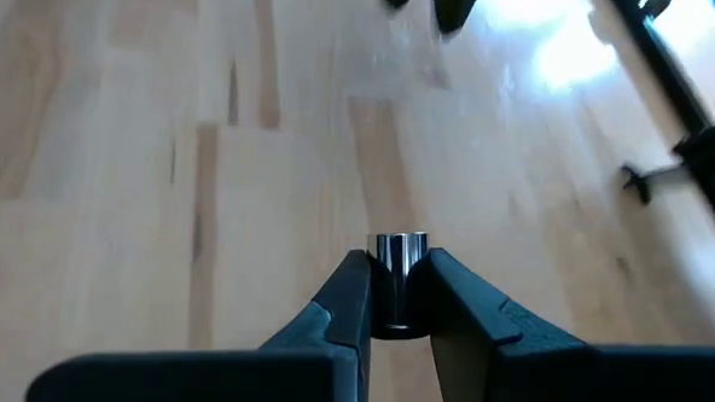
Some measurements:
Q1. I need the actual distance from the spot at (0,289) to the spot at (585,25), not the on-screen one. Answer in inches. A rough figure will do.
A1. 21

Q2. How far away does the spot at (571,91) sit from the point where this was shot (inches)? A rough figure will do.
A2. 14

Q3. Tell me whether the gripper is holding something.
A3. Yes, the gripper is holding something between its fingers.

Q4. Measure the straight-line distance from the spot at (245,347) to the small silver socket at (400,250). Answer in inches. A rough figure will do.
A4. 4

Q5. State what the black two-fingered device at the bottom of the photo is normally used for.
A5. Gripping and picking up objects

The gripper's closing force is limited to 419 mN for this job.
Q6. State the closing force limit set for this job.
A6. The closing force limit is 419 mN.

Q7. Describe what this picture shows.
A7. A black gripper holds a small shiny silver cylinder above a light wooden surface, with blurry dark objects near the top and right edges.

